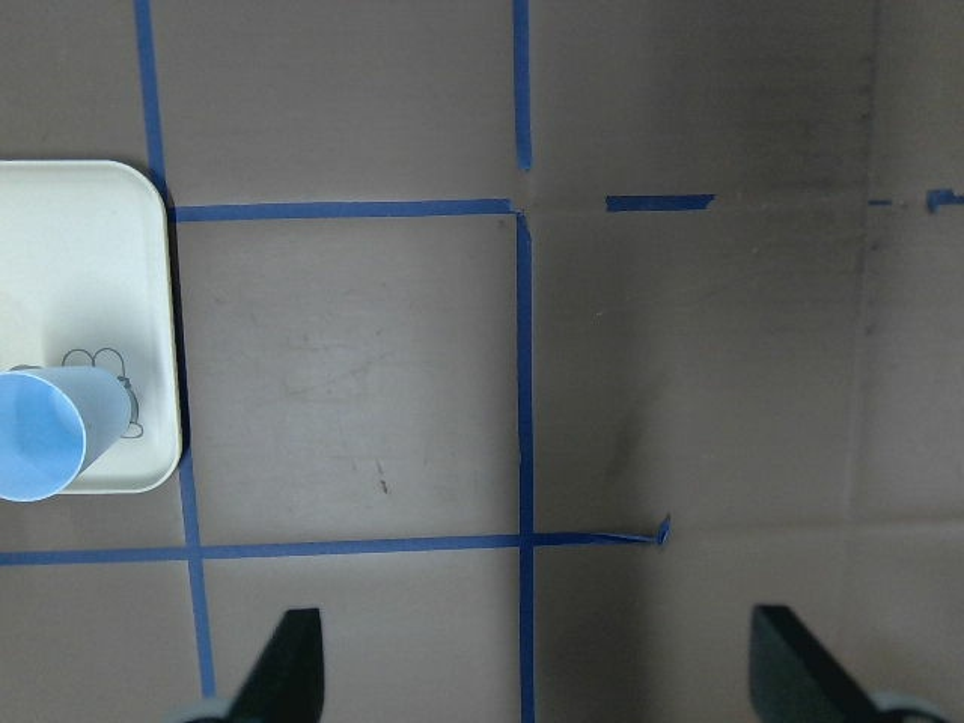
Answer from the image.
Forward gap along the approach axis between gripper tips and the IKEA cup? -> 29.1 cm
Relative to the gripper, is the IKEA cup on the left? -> yes
